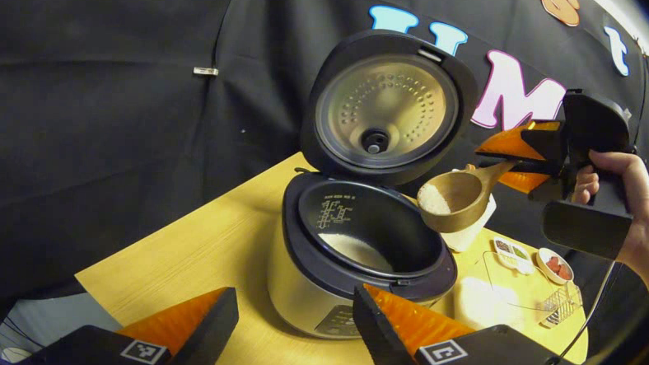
Question: Distance between the spot at (137, 326) and the spot at (347, 217) please
(Unit: centimeters)
Answer: 39.1

Question: Distance between the spot at (385, 181) and the spot at (492, 30) please
(Unit: centimeters)
Answer: 78.6

Question: Distance between the spot at (416, 301) and the spot at (337, 124) please
(Unit: centimeters)
Answer: 28.0

Question: From this vantage point, how far off is the spot at (492, 30)? (Unit: centimeters)
Answer: 62.2

